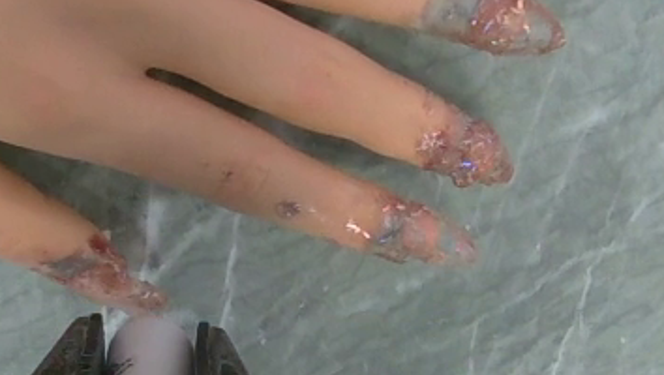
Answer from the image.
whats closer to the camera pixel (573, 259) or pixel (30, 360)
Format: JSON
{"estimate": "pixel (30, 360)"}
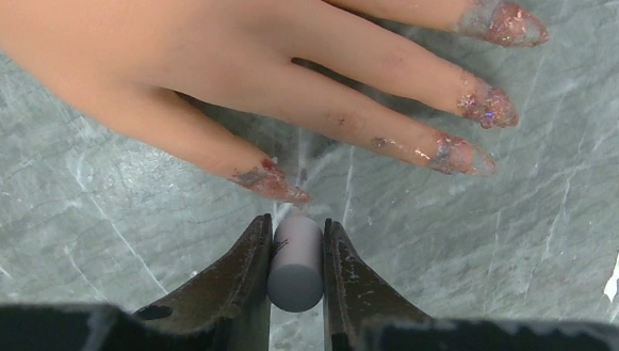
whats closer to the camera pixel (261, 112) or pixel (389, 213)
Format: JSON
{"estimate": "pixel (261, 112)"}
